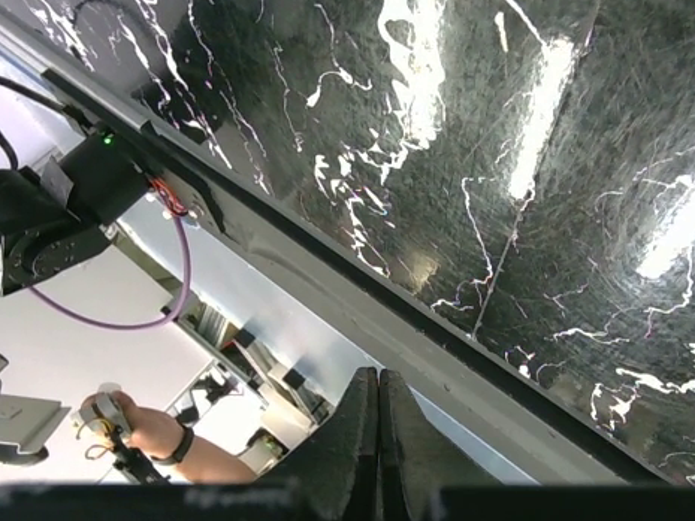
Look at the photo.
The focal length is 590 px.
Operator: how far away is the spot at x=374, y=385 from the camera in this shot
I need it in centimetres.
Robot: 13.0 centimetres.
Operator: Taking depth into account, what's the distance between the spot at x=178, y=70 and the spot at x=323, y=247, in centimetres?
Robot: 13.3 centimetres.
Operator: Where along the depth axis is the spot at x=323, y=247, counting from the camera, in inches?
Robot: 15.1 inches.
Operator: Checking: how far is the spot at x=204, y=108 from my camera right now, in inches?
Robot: 13.6 inches.
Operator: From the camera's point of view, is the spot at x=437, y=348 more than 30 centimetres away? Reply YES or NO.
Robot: YES.
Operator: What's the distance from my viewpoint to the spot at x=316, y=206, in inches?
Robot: 13.3 inches.
